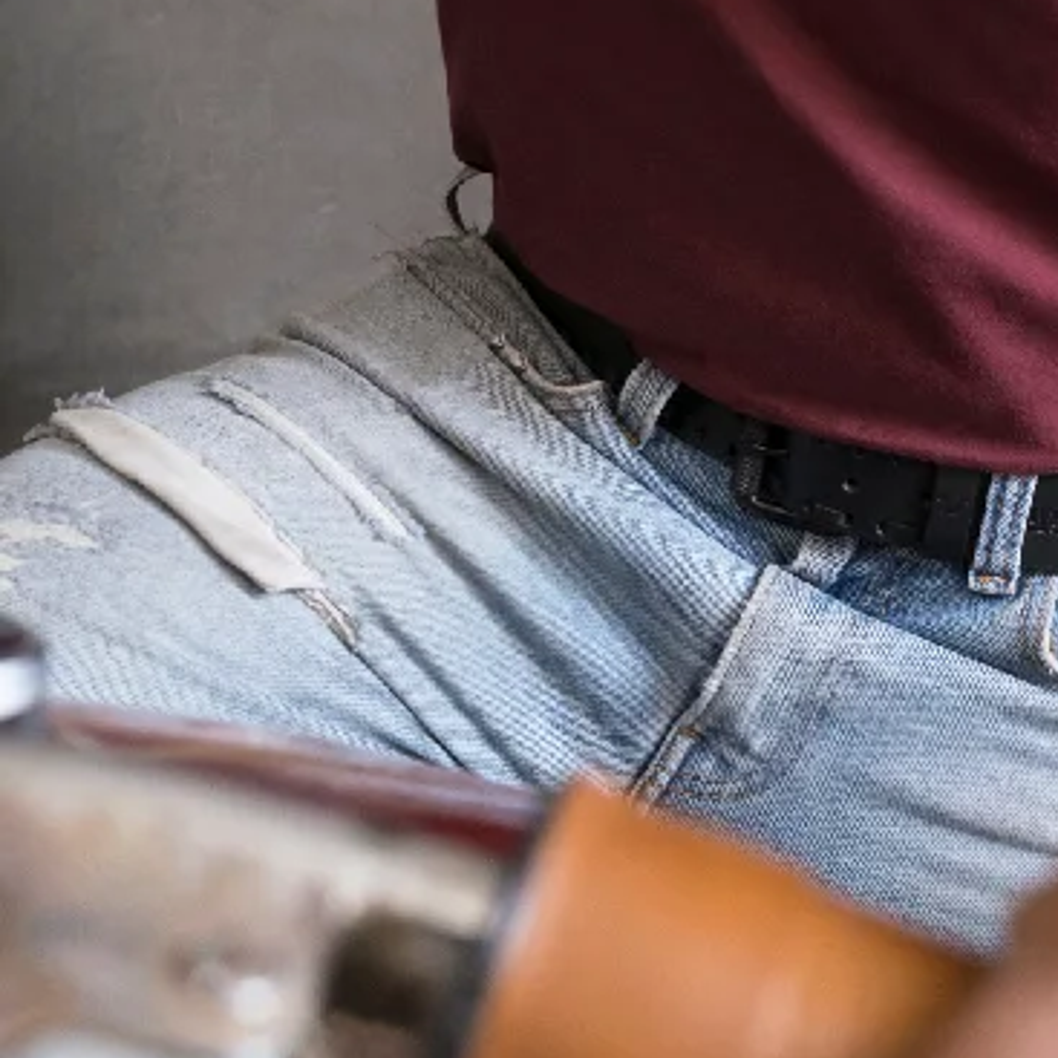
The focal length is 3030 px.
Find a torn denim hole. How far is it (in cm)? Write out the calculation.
Pixel: (200, 503)
Edges: (67, 402), (358, 635)
Size in the image = √((358 − 67)² + (635 − 402)²) = 373 px
Physical size ≈ 13.7 cm
Distance = focal length × physical size / size in the image = 3030 × 13.7 / 373 = 111.3 cm
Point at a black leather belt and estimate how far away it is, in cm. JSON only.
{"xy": [952, 491], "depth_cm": 111.1}
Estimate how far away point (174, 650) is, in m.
1.068
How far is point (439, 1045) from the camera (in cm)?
63.4
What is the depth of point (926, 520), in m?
1.113
